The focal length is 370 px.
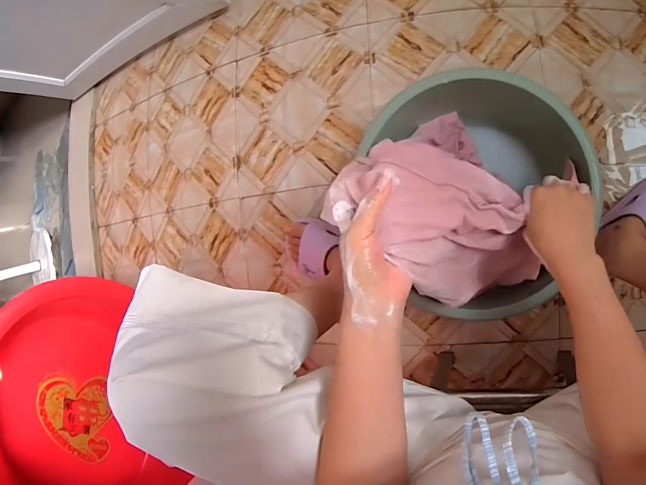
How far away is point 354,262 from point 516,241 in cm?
24.1

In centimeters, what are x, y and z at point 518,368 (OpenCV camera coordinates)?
(33.7, 22.7, 57.0)

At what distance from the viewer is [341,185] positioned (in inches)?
14.47

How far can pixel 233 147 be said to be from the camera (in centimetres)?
77.0

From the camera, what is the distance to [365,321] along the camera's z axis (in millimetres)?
323

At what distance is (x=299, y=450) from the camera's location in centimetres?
33.2

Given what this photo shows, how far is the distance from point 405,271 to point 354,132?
1.251 ft

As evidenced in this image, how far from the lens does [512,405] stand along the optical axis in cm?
45.3

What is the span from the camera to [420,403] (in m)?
0.391

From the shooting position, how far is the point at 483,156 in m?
0.572

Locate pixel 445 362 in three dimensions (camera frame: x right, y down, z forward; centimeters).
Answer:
(21.0, 21.5, 61.3)

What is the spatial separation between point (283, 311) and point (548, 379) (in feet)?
1.599

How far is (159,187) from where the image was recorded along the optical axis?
0.866 meters

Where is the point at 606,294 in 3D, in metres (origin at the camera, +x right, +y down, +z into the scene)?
(0.255, 0.047, 0.267)

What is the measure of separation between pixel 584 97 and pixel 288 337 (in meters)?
0.586

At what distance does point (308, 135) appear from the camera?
688 millimetres
